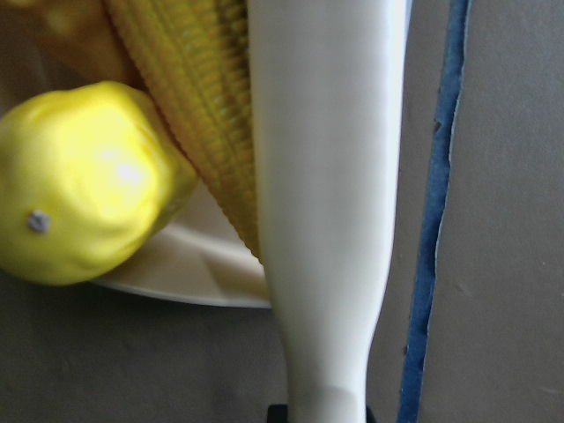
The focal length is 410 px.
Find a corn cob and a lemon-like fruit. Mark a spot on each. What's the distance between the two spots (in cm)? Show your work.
Corn cob: pixel (187, 46), depth ≈ 10.6 cm
Lemon-like fruit: pixel (94, 174), depth ≈ 10.8 cm
Gap across the image ≈ 4.1 cm
Depth gap = 10.8 − 10.6 = 0.2 cm
Distance = √(gap across the image² + depth gap²) = √(4.1² + 0.2²) = 4.1 cm
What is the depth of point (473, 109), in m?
0.183
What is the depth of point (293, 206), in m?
0.103
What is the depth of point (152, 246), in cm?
19.0
